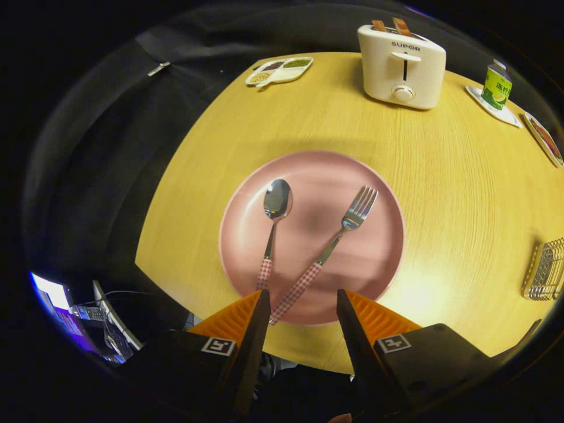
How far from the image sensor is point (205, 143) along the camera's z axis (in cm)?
34.7

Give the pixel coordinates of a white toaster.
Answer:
(402, 64)

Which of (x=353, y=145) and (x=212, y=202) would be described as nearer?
(x=353, y=145)

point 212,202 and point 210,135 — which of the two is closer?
point 212,202

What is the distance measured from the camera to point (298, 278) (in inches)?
7.67

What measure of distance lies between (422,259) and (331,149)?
194 millimetres

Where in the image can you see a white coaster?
(504,114)

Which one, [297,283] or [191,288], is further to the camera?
[191,288]

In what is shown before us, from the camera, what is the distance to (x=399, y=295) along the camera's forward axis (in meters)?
0.15

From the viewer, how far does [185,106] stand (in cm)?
60.2

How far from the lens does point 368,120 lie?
238mm

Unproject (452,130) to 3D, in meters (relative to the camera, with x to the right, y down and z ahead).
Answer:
(0.252, -0.149, 0.178)

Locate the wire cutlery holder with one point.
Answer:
[549, 269]

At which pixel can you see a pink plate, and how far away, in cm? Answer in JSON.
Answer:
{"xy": [385, 227], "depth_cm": 17.6}

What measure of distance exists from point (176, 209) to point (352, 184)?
29.3 centimetres

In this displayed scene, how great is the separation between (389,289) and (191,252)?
0.900 feet

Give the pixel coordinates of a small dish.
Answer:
[543, 138]

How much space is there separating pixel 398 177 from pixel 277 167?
0.15m

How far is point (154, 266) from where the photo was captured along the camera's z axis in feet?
0.98

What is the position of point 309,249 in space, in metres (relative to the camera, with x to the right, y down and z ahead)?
(0.029, 0.047, 0.202)

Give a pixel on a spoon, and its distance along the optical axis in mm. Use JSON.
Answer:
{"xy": [272, 229], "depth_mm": 221}

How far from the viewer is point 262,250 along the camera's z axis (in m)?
0.22

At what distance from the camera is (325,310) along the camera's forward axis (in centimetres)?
17.0
